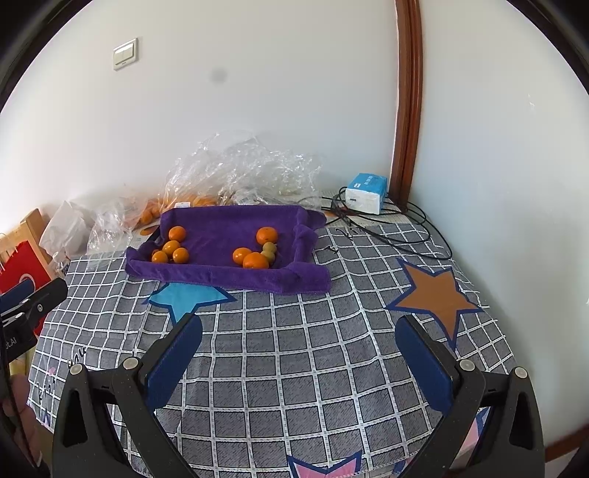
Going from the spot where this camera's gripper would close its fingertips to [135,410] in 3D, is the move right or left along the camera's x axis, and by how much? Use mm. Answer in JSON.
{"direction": "left", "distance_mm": 49}

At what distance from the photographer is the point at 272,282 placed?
342 millimetres

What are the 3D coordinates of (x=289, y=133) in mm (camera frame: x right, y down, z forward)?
(-25, -317, 561)

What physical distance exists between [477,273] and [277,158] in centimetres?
54.2

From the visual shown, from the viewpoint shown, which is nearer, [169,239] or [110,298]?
[110,298]

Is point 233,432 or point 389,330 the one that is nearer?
point 233,432

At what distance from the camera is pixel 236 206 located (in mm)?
502

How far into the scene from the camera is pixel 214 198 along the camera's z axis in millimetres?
558

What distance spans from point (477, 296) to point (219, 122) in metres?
0.724

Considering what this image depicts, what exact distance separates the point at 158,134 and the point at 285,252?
50.5 cm

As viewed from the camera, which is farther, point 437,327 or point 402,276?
point 402,276

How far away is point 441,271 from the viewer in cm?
37.3

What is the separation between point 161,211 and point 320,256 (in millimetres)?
452

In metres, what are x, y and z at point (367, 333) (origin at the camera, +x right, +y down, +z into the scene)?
(0.090, 0.109, 0.273)

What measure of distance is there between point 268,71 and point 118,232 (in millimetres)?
560

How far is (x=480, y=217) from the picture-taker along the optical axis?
36.6 centimetres

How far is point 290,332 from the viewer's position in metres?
0.294

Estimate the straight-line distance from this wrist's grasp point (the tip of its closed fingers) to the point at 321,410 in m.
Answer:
0.165

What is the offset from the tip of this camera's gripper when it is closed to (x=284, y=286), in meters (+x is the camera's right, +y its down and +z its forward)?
(-0.023, 0.019, 0.213)

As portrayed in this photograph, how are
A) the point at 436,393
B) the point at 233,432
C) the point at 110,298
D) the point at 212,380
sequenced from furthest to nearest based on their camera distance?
the point at 110,298 → the point at 212,380 → the point at 233,432 → the point at 436,393

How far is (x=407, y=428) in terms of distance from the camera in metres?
0.173

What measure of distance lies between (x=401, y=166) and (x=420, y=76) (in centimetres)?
29.6

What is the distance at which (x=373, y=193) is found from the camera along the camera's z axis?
507 mm

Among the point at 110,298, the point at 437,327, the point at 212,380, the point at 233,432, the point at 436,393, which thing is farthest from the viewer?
the point at 110,298

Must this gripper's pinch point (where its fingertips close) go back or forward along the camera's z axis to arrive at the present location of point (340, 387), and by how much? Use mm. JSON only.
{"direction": "forward", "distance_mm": 98}

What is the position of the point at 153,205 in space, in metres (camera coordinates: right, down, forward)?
(-0.420, -0.129, 0.548)

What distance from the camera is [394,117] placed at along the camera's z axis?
55.4 centimetres
